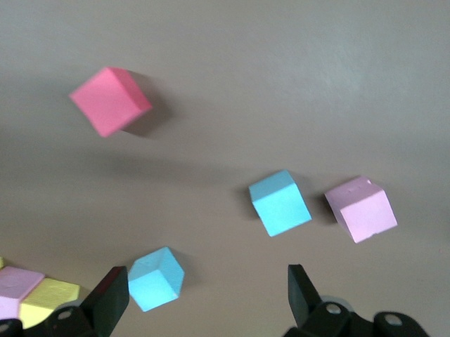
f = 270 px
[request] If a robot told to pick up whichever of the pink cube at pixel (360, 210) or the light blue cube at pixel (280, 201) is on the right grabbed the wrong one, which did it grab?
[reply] the light blue cube
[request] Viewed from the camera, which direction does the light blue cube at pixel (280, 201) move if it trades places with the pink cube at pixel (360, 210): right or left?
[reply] right
